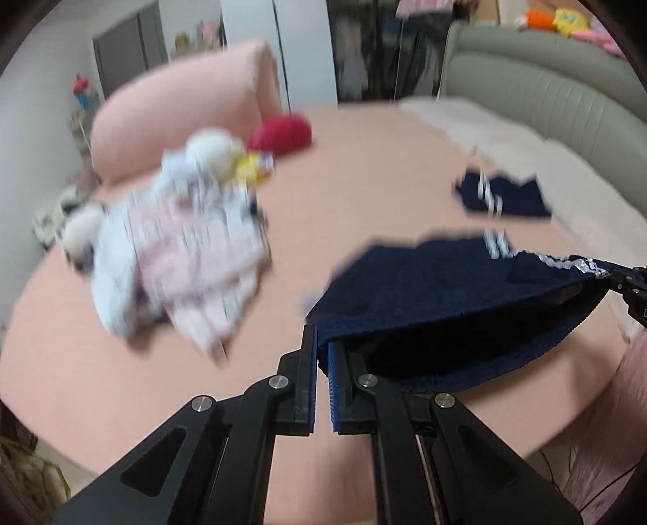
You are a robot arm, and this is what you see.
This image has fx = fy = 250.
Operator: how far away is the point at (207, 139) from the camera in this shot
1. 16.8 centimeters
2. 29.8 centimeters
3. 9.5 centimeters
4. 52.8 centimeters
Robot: 4.
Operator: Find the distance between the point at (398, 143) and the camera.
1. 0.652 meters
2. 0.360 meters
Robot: 1.
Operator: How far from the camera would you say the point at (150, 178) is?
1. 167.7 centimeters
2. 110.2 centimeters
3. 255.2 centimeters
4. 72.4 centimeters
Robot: 4.
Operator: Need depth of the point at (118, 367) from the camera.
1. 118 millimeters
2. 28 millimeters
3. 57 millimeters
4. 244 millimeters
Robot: 4.
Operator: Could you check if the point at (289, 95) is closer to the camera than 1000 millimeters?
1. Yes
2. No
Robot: 2.
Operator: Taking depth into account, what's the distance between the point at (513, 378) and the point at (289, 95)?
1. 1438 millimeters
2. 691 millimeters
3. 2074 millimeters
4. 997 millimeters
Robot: 3.
